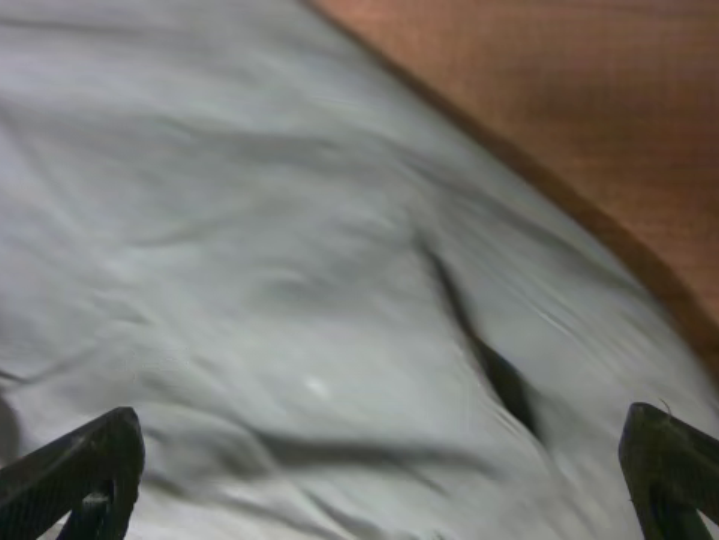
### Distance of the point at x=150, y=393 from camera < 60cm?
Yes

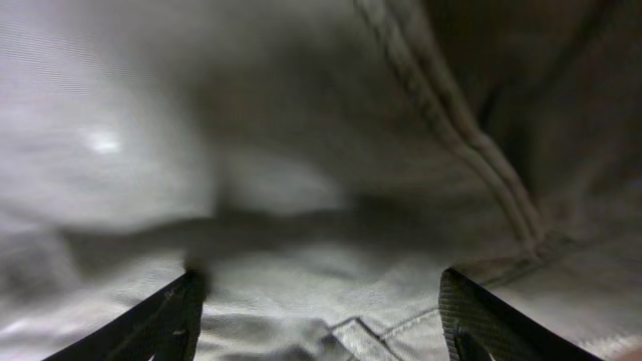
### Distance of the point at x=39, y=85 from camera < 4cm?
No

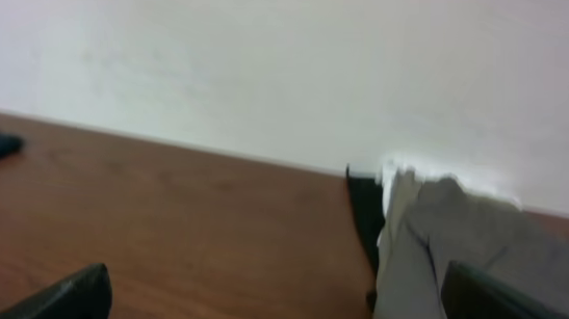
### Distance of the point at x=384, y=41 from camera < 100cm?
Yes

